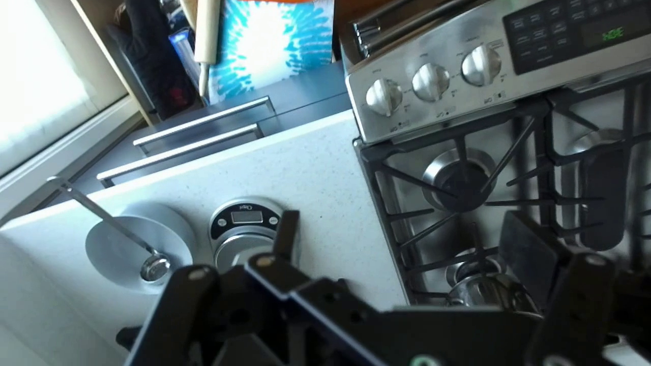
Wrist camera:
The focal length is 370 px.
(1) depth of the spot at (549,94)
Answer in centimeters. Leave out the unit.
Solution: 53.8
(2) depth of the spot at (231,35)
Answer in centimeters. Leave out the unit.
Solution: 104.1
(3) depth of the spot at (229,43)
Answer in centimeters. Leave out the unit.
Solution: 105.2
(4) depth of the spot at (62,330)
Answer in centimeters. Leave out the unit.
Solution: 73.8
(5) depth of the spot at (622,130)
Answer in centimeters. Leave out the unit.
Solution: 56.8
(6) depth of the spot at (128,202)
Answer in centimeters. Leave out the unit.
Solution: 65.2
